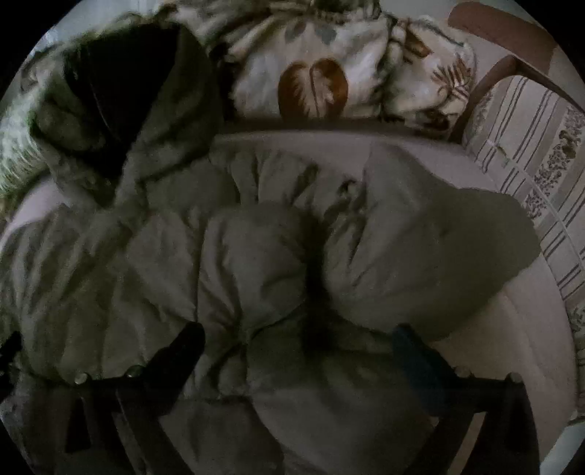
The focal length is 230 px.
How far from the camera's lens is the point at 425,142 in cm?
38.6

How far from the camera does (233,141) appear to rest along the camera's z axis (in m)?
0.271

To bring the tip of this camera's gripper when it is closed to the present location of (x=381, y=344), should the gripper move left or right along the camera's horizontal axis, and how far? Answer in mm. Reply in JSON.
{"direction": "right", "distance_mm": 57}

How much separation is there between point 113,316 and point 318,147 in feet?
1.102

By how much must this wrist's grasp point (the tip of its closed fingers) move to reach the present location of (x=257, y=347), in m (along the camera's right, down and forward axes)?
(-0.027, 0.024, 0.011)

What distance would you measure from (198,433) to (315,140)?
0.384m

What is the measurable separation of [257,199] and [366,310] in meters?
0.142

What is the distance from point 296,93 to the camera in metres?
0.317

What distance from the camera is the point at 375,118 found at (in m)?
0.360

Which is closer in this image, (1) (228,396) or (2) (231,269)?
(1) (228,396)

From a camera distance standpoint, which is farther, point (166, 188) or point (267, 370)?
point (166, 188)

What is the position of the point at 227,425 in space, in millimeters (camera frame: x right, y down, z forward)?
(-42, 105, 106)

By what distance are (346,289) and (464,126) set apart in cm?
58.9

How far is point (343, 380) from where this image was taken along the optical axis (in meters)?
0.124

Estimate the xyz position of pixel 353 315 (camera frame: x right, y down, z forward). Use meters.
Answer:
(0.040, 0.043, 0.155)

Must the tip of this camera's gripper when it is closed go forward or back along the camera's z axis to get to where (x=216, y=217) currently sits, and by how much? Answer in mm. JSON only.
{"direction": "forward", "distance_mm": 63}

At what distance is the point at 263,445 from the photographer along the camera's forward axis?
9.9 centimetres

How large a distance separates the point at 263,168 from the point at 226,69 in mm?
234

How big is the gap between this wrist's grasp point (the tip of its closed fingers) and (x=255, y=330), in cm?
3.7

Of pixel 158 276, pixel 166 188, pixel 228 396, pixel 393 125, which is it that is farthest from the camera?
pixel 393 125

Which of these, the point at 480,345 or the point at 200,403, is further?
the point at 480,345

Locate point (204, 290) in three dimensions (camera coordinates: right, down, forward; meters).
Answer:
(-0.068, 0.026, 0.157)

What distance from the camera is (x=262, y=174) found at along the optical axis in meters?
0.230

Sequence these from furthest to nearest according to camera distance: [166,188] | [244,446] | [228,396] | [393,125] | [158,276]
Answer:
[393,125] → [166,188] → [158,276] → [228,396] → [244,446]

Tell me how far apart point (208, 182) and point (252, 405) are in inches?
8.28

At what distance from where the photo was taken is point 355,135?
1.165 feet

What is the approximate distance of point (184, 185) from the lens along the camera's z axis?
217mm
